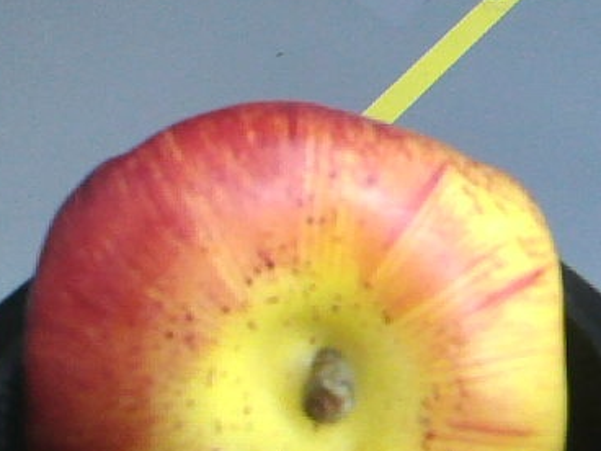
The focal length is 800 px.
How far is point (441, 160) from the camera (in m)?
0.101
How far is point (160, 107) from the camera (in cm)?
151.1
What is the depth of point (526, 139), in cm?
143.6
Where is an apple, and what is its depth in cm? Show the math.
Position in the image: (294, 316)
Opposite edges: (26, 314), (562, 314)
Size in the image = 562 - 26 = 536 px
Actual size: about 6.3 cm
Depth = focal length * actual size / size in the image = 800 * 6.3 / 536 = 9.4 cm
